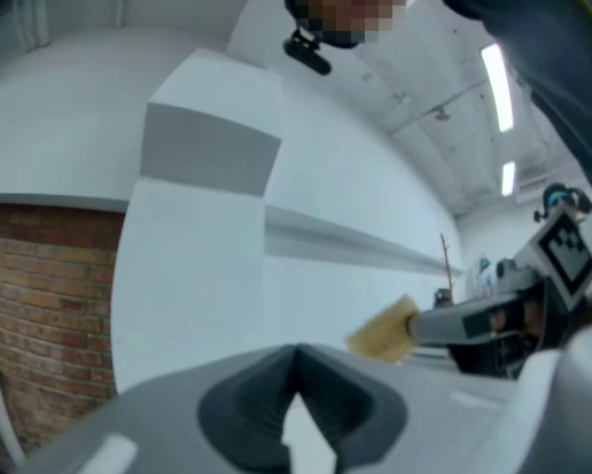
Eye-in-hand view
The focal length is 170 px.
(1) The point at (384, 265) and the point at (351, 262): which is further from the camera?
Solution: the point at (384, 265)
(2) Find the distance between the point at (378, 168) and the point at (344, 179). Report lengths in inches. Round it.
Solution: 23 in
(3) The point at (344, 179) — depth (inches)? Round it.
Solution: 38 in
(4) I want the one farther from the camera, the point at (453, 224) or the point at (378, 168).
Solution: the point at (453, 224)
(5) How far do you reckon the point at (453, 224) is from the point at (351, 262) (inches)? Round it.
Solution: 137 in
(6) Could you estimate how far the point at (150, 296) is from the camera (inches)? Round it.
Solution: 13 in
